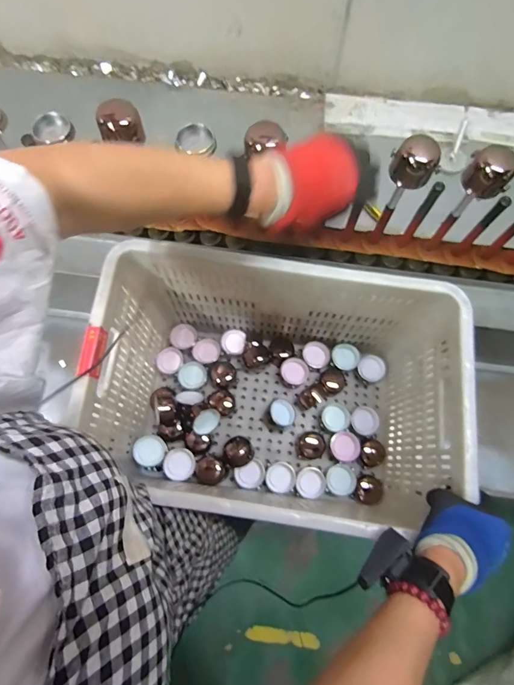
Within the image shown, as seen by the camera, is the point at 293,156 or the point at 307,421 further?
the point at 307,421

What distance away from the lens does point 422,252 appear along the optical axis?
2.205 feet

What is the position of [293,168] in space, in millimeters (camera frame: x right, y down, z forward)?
(42, -193, 428)

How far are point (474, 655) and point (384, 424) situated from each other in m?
1.14

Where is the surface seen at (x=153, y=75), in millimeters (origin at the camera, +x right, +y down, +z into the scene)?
(-221, -565, 833)

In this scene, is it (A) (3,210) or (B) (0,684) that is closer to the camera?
(B) (0,684)

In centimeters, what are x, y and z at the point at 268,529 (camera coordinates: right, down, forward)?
(4.4, 73.1, 132.2)

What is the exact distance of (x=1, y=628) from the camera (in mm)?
171

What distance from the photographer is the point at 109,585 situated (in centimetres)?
22.4

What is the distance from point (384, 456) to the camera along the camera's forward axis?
27.74 inches

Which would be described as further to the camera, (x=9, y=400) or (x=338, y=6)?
(x=338, y=6)

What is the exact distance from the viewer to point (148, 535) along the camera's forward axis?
0.29 metres

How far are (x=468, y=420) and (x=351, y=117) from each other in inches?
26.34

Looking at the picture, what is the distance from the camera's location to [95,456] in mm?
266

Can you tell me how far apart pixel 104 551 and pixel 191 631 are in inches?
49.75

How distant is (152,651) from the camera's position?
21.9 cm

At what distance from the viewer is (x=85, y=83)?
84.2cm

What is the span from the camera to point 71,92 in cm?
84.1

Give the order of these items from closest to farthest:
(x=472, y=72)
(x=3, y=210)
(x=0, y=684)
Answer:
(x=0, y=684), (x=3, y=210), (x=472, y=72)

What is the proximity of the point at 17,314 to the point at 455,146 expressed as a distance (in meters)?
0.83

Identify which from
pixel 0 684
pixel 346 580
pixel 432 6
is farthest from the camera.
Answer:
pixel 346 580

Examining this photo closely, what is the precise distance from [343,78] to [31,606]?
97.2cm

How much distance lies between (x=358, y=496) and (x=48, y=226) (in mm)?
665
